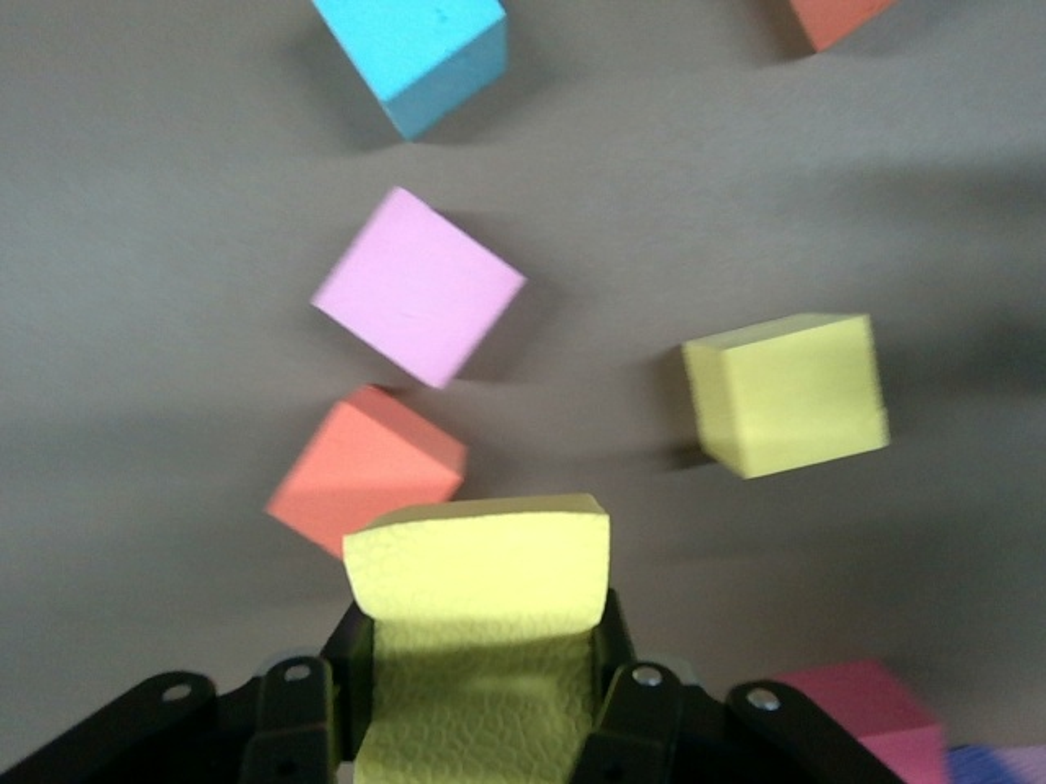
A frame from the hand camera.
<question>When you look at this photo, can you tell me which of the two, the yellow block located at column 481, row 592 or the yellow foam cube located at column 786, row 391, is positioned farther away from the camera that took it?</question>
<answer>The yellow foam cube.</answer>
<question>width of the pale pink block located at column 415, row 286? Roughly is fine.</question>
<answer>6cm.</answer>
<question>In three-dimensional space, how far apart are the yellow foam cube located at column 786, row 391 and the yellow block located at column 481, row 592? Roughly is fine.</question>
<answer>19cm.</answer>
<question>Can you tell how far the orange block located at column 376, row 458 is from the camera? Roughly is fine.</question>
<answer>27cm.</answer>
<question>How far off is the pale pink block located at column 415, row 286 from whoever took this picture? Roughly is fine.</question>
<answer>26cm.</answer>
